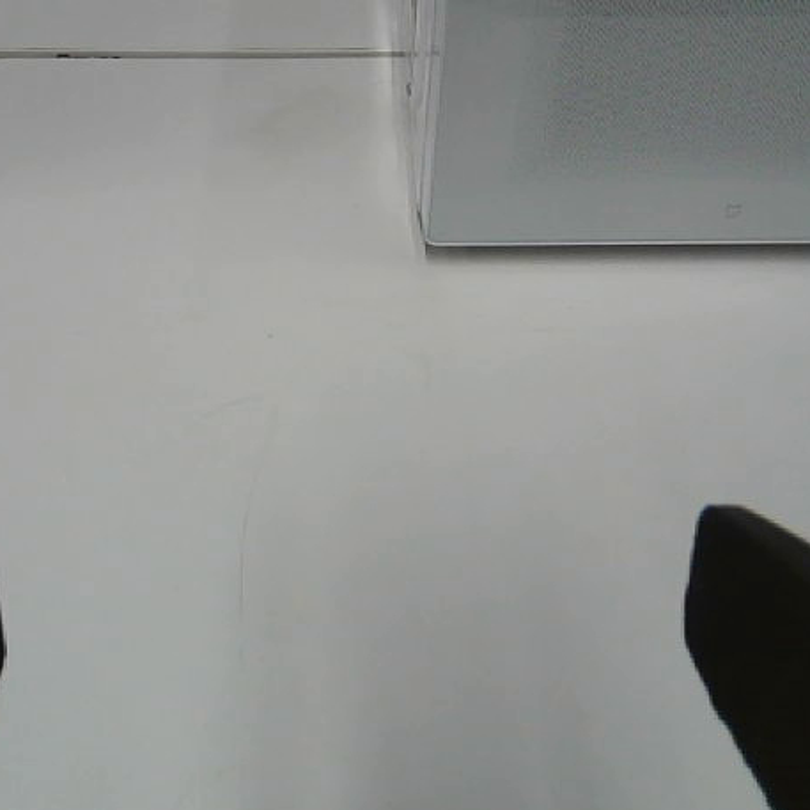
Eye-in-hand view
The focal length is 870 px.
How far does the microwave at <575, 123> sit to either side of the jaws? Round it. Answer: From here, 12 cm to the right.
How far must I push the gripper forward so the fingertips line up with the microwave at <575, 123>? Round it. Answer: Estimated 37 cm.
